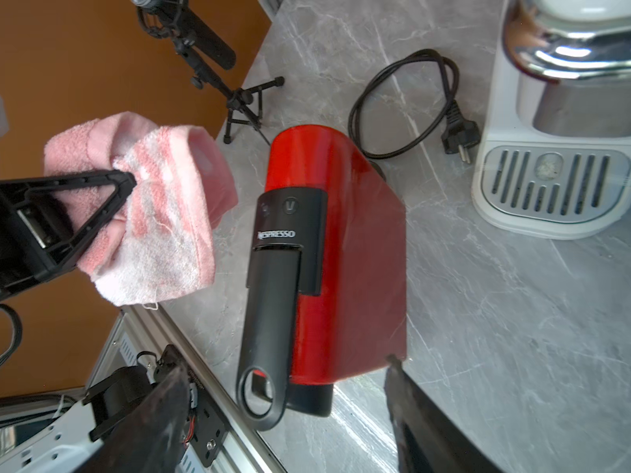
The vertical direction in the picture that takes the red coffee machine located at (325, 311) to the black plug is up.
toward the black plug, the camera-relative depth direction for the red coffee machine located at (325, 311): farther
direction to move the pink cloth located at (146, 261) to reach the black plug, left or right: right
If the robot picked up the black plug, it would carry it to the red coffee machine located at (325, 311) by moving it to the left in the frame.
In this shot, the vertical image direction of the pink cloth located at (146, 261) with respect to the black plug is down.
